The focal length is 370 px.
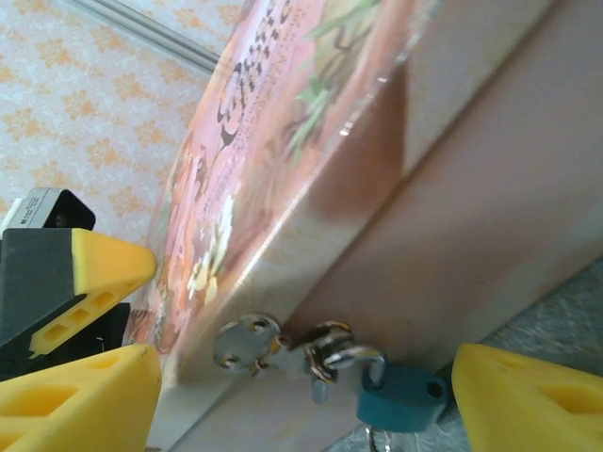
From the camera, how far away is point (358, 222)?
74 millimetres

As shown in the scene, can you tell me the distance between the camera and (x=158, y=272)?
0.18m

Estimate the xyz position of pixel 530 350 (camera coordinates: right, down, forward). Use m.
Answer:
(0.064, 0.036, 0.103)

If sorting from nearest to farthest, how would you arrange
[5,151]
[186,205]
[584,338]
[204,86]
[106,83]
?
[584,338] < [186,205] < [5,151] < [106,83] < [204,86]

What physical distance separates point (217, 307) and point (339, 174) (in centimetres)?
4.5

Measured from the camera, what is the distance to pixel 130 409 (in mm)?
80

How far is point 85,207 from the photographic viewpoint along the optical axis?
0.26 meters

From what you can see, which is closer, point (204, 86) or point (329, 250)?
point (329, 250)

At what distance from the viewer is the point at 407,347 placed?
108 mm

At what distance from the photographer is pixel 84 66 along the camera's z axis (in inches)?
26.23

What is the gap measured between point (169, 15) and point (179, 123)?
0.649 feet

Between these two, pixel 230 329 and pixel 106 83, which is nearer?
pixel 230 329

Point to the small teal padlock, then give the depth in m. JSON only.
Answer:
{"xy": [400, 396], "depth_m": 0.102}

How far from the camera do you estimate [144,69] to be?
719 millimetres

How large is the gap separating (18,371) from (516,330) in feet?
0.63

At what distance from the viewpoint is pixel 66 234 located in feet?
0.55

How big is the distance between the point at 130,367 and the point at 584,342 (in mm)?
111

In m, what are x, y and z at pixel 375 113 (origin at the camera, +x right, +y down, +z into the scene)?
(0.011, -0.018, 0.060)

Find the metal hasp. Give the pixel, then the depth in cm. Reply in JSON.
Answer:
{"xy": [250, 342], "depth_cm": 9.2}
